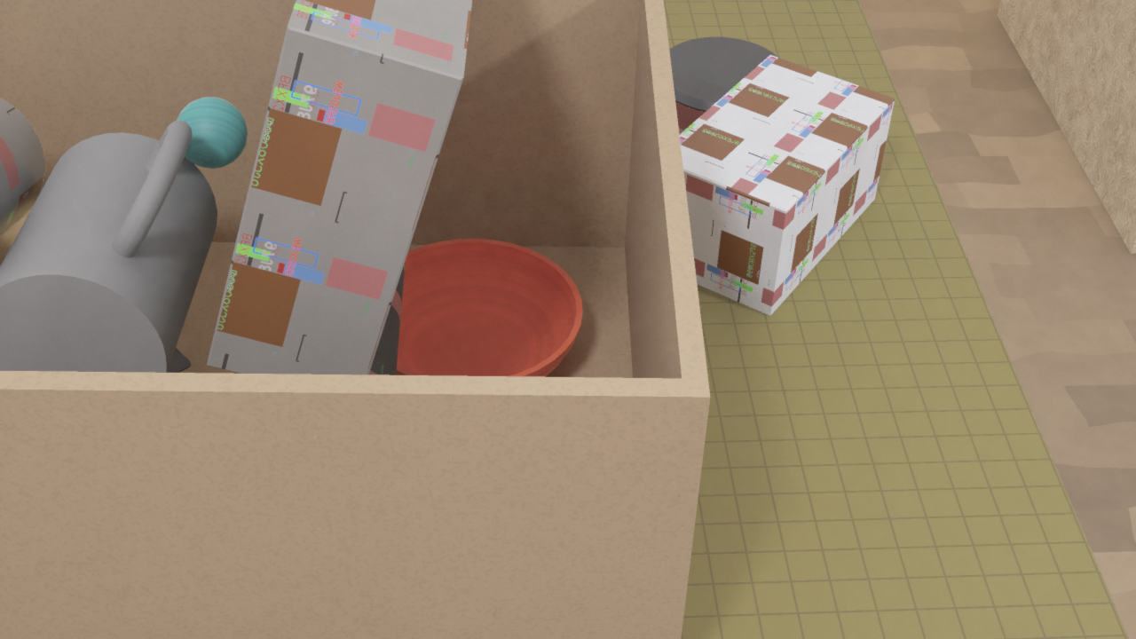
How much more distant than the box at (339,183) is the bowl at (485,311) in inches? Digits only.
9.7
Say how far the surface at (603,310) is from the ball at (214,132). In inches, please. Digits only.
9.0
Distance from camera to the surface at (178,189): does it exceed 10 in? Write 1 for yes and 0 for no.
1
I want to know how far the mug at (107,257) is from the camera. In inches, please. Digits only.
22.5
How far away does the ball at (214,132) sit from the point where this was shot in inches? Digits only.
25.2
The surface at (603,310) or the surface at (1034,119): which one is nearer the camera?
surface at (603,310)
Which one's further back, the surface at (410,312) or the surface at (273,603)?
surface at (410,312)
